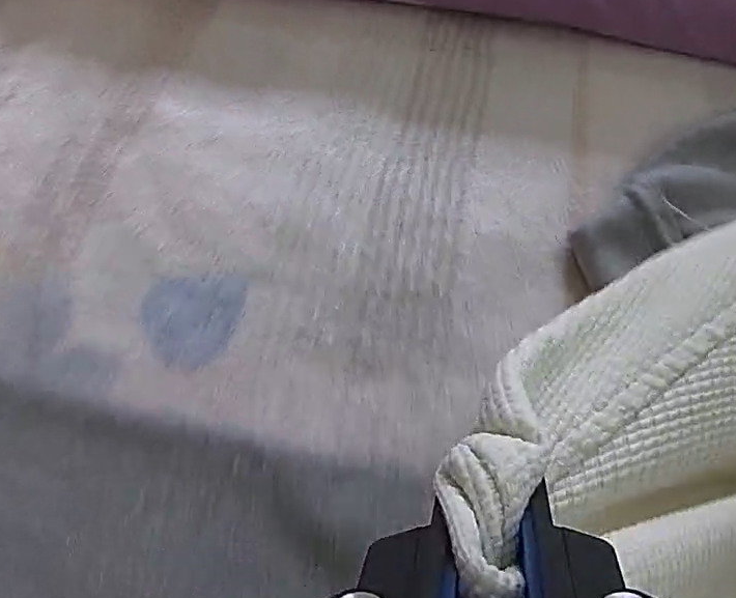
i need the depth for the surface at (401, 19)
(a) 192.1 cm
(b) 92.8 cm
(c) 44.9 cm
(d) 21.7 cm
c
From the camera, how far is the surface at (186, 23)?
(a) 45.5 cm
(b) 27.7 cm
a
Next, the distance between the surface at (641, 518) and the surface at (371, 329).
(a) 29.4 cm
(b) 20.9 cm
b
